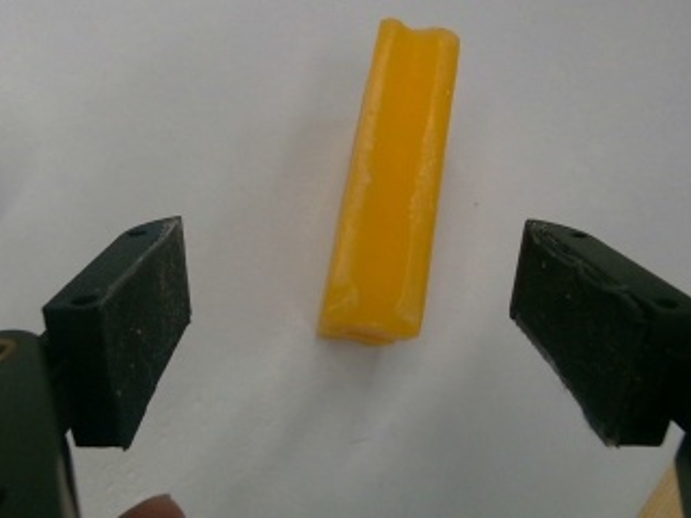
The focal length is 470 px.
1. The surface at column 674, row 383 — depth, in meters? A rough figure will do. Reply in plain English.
The surface at column 674, row 383 appears at a camera distance of 0.08 metres.
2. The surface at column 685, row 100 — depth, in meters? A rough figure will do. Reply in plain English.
The surface at column 685, row 100 appears at a camera distance of 0.24 metres.
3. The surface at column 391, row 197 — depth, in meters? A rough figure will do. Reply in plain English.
The surface at column 391, row 197 appears at a camera distance of 0.14 metres.
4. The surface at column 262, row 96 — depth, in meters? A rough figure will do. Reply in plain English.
The surface at column 262, row 96 appears at a camera distance of 0.23 metres.
